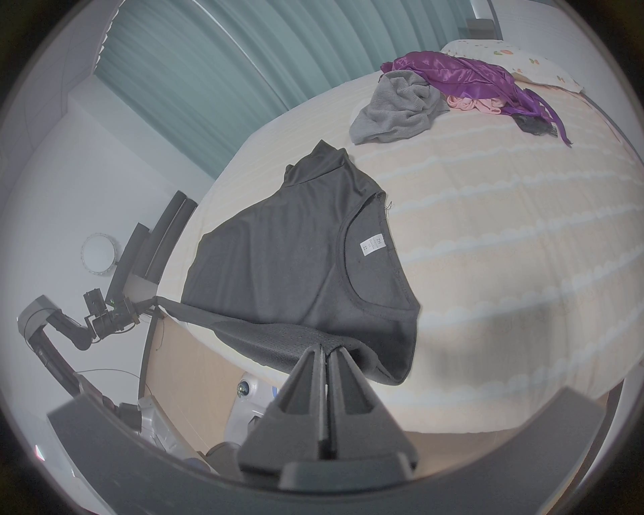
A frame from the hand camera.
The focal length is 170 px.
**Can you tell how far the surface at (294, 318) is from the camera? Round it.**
23 cm

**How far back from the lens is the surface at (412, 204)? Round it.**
22 cm

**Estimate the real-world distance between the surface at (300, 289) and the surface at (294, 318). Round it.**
4 cm

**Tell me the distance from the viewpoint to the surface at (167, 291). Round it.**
59 cm

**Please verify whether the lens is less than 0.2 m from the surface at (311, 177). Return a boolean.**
False

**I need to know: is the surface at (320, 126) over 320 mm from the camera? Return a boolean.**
True

